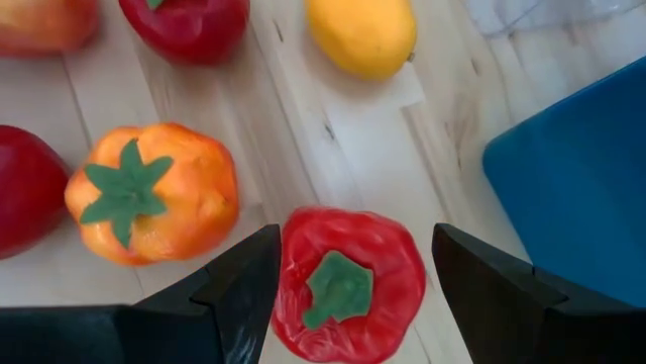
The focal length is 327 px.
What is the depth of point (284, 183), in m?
0.214
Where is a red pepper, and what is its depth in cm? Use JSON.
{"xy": [347, 283], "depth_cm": 13.6}
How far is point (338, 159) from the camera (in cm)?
21.8
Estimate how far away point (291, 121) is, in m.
0.218
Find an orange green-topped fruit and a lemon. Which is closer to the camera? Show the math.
Orange green-topped fruit: at (151, 197), depth ≈ 14.6 cm
Lemon: at (361, 32), depth ≈ 17.9 cm
Depths: 14.6 < 17.9
Closer: orange green-topped fruit
